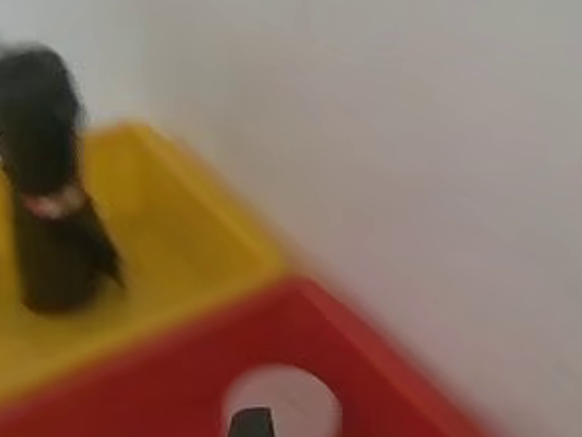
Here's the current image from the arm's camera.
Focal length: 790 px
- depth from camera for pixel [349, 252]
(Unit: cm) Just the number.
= 43.4
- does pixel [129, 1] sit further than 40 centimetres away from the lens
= yes
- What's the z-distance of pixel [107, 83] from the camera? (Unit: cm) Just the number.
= 60.0
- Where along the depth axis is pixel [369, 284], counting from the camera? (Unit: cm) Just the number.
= 43.0
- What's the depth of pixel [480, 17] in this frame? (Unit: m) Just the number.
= 0.308
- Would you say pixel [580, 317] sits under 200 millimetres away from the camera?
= no
